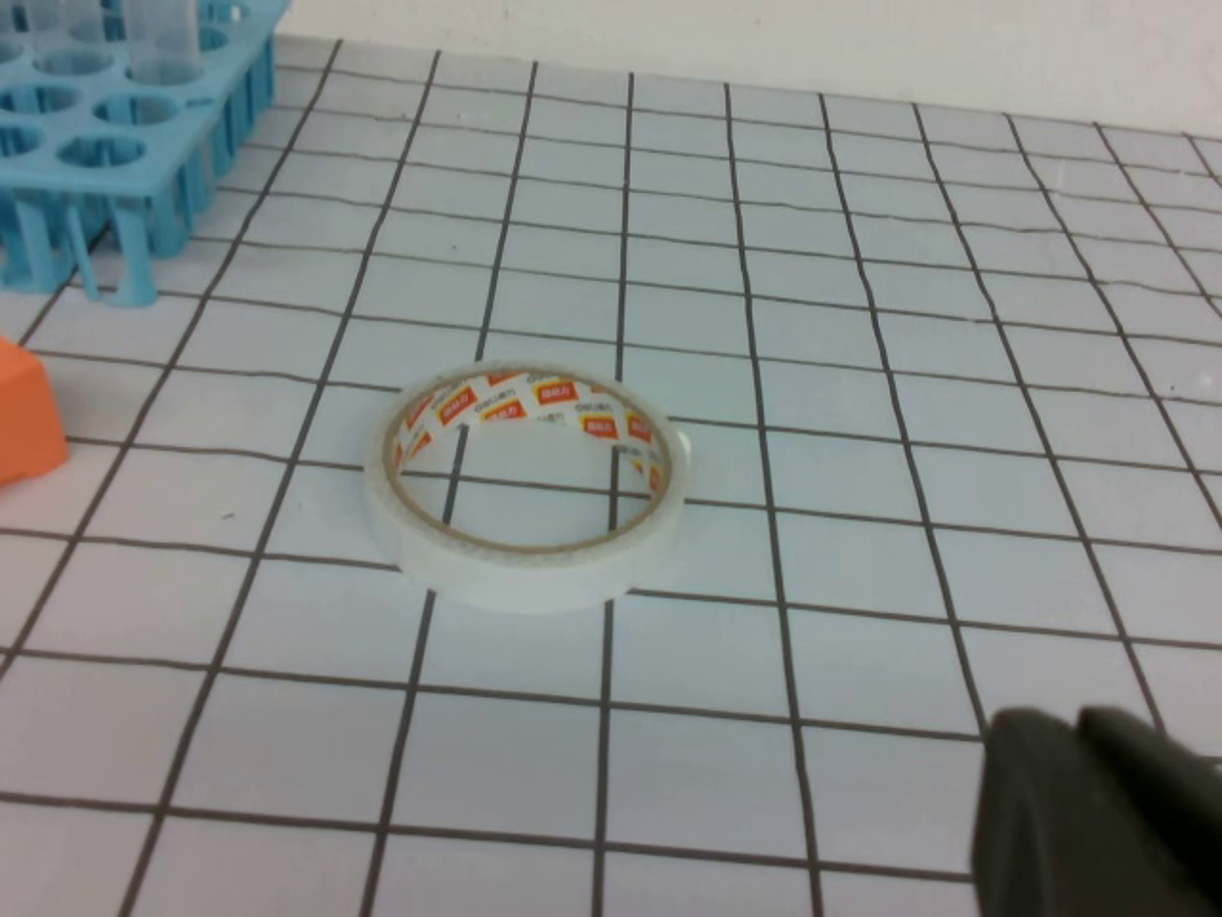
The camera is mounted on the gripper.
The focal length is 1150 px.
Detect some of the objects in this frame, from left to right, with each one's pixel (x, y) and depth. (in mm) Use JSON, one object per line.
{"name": "blue test tube rack", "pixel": [81, 157], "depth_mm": 381}
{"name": "clear plastic tube", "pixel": [163, 35], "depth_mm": 407}
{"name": "white tape roll", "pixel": [457, 566], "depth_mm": 300}

